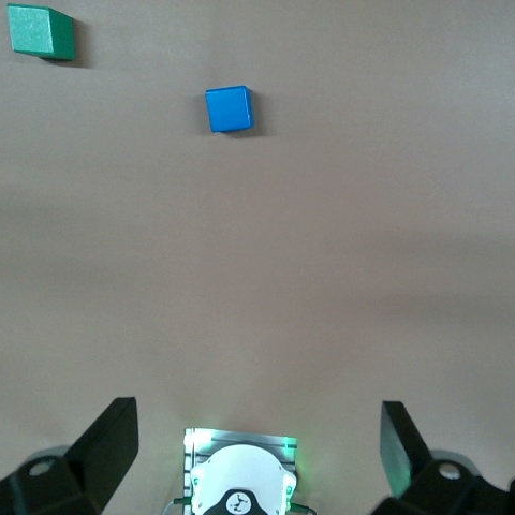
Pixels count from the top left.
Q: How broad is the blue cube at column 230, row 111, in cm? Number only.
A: 5.7
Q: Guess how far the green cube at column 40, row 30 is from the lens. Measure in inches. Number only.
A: 18.8
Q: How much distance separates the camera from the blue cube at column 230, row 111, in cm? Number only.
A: 51.0
